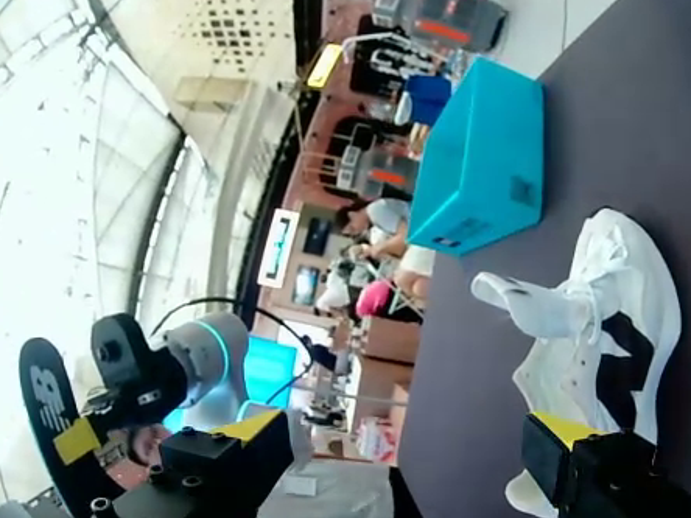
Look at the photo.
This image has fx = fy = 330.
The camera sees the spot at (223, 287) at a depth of 596.9 cm.
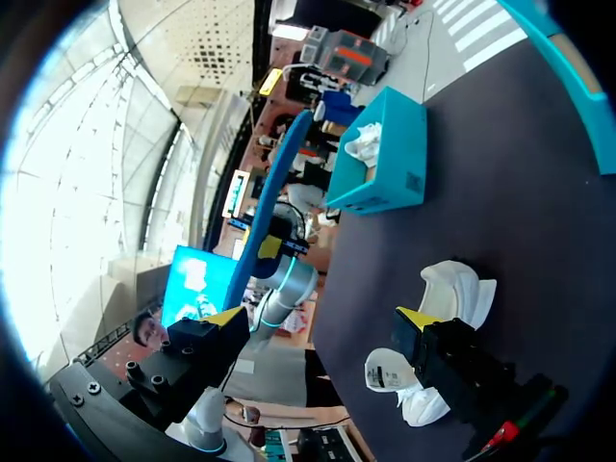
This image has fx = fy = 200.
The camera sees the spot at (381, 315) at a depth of 48.7 cm.
